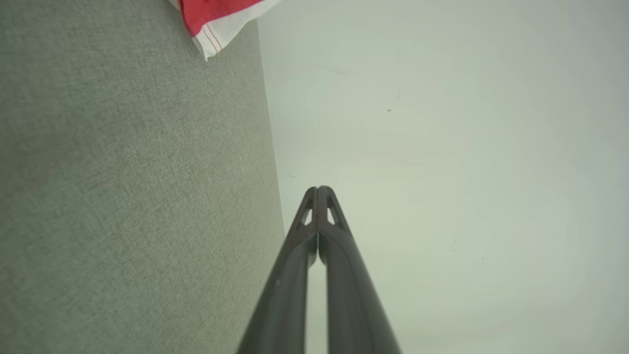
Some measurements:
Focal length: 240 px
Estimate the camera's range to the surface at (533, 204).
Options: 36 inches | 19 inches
19 inches
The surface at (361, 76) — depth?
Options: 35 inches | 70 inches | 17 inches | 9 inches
17 inches
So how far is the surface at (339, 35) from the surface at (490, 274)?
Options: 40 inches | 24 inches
24 inches
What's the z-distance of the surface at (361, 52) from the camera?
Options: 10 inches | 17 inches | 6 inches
17 inches
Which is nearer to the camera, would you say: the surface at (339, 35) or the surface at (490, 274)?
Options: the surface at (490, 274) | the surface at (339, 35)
the surface at (339, 35)
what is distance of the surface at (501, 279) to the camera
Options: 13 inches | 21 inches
21 inches
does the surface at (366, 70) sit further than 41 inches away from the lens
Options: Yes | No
No
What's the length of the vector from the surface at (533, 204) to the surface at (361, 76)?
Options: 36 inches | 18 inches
18 inches
